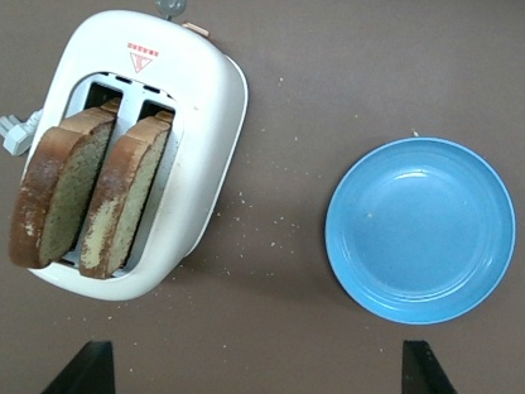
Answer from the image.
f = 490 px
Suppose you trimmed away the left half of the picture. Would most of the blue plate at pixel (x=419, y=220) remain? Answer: yes
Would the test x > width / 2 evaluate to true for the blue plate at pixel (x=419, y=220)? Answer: yes
